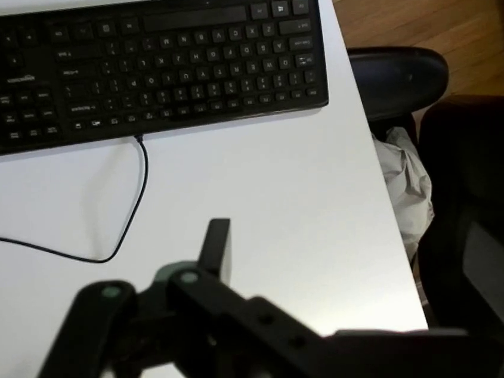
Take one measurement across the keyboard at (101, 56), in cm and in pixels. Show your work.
Real size: about 13.8 cm
Edges: (96, 6), (111, 138)
Size in the image = sqrt((111 - 96)^2 + (138 - 6)^2) = 133 px
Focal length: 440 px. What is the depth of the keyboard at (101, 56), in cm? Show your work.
Depth = focal length * real size / size in the image = 440 * 13.8 / 133 = 45.7 cm
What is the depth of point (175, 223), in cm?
54.7
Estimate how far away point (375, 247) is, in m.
0.611
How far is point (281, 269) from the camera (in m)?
0.593
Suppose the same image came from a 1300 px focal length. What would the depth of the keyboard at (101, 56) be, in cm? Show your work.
Depth = focal length * real size / size in the image = 1300 * 13.8 / 133 = 134.9 cm
